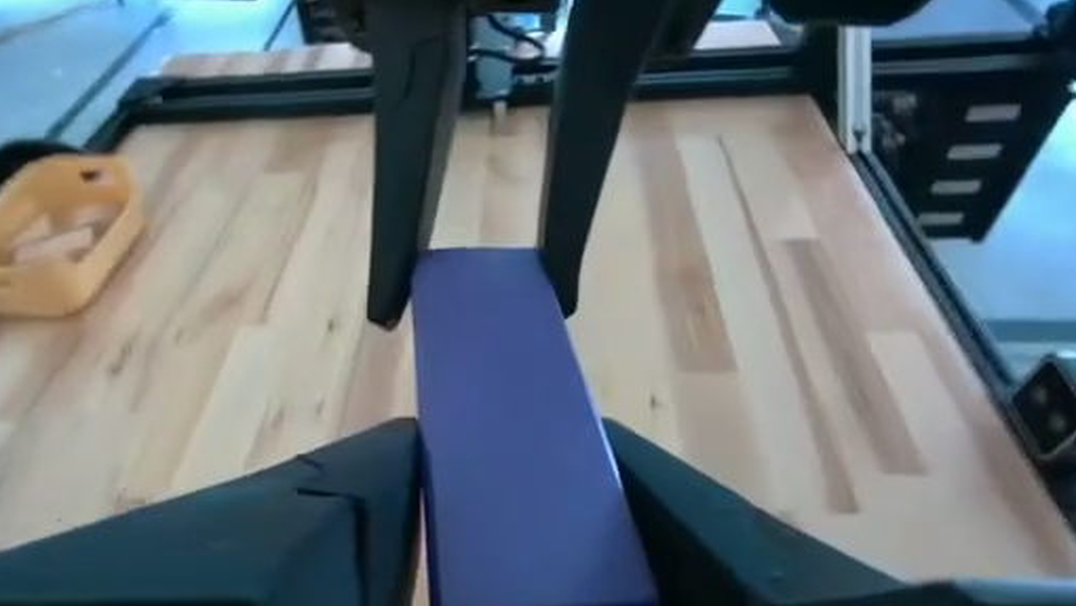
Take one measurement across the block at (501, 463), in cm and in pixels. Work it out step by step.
Real size: about 2.5 cm
Opposite edges: (424, 469), (611, 455)
Apparent size = sqrt((611 - 424)^2 + (469 - 455)^2) = 188 px
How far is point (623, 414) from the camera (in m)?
0.430
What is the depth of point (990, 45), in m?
0.680
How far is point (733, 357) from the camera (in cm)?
45.5
